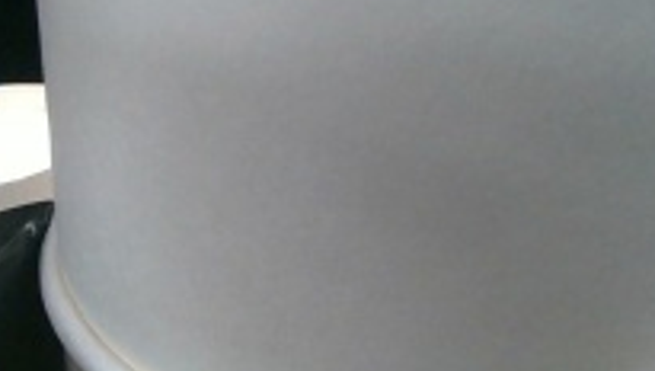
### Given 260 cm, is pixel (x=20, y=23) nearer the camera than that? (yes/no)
yes

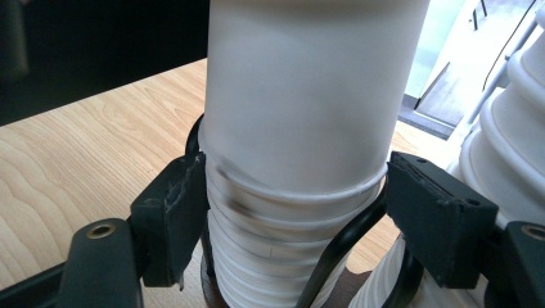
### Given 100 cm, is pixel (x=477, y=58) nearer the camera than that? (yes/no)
no

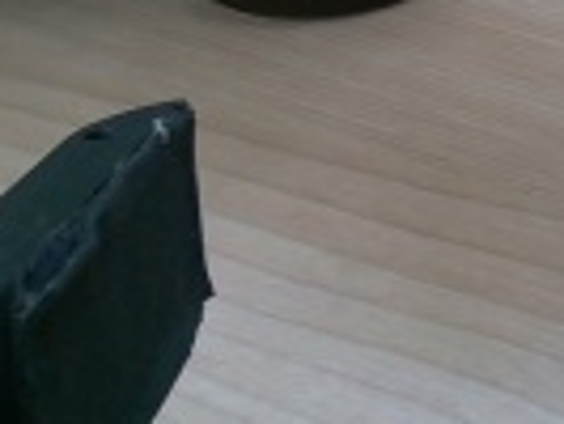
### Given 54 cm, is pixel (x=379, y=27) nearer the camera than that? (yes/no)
yes

